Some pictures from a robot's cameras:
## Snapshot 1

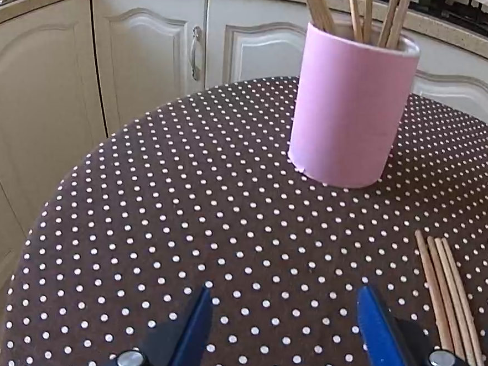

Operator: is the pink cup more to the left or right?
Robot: right
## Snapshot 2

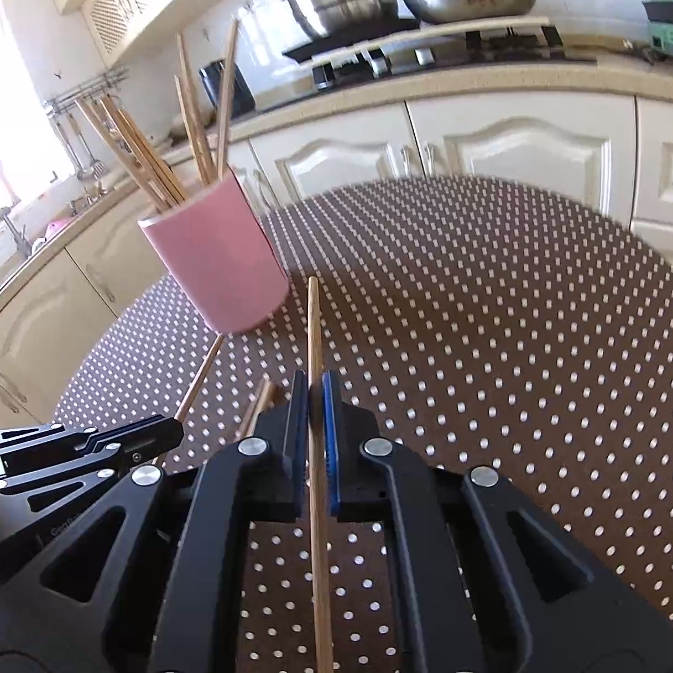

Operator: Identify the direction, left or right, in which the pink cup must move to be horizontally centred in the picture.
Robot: right
